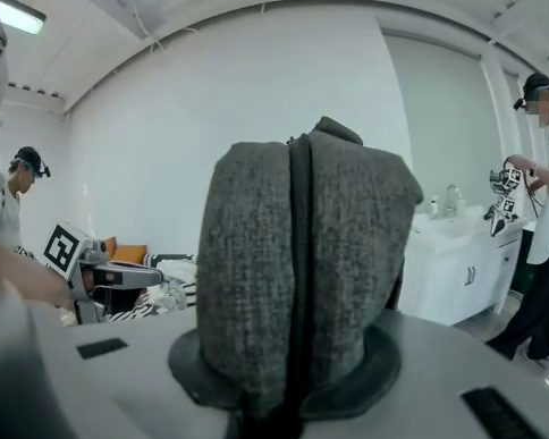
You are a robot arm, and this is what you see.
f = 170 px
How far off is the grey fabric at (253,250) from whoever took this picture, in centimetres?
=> 6
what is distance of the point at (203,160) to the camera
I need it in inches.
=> 47
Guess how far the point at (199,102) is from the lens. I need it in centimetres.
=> 112
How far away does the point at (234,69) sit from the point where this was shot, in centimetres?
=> 103
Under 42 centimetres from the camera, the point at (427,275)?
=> no
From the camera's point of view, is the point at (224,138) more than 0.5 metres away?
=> yes
